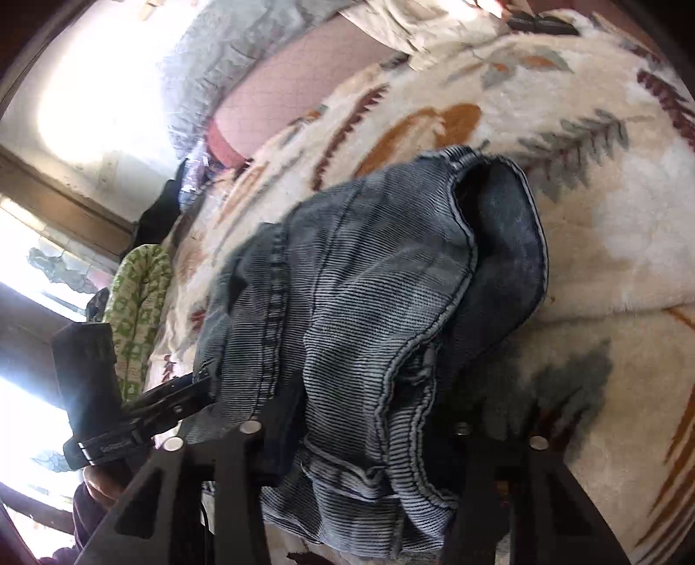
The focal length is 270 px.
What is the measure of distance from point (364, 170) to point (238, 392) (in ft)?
0.725

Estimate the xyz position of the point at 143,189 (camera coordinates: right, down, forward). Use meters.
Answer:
(-1.013, -0.566, 0.916)

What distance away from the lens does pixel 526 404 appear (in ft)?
0.296

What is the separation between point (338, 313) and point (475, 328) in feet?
0.169

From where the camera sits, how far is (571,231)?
9.9cm

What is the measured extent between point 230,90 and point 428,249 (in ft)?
2.177

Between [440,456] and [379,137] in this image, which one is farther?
[379,137]

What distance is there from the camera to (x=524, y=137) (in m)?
0.134

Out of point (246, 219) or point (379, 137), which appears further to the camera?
point (246, 219)

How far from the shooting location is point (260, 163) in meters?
0.481

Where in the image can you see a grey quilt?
(243, 65)

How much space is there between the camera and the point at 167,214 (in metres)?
0.707

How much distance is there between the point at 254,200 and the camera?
39.6cm

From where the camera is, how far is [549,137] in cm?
12.0

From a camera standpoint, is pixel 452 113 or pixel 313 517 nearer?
pixel 313 517

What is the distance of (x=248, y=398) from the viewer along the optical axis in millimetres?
131

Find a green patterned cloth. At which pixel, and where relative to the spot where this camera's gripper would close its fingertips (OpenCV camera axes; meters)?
[134,313], offset (-0.544, -0.016, 0.377)

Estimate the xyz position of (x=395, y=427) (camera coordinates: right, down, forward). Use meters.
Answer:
(0.014, 0.037, 0.075)

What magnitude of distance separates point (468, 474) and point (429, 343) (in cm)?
4.3

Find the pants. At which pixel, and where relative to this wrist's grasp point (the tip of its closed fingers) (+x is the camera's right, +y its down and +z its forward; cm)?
[359, 304], offset (0.2, -3.7, -3.3)
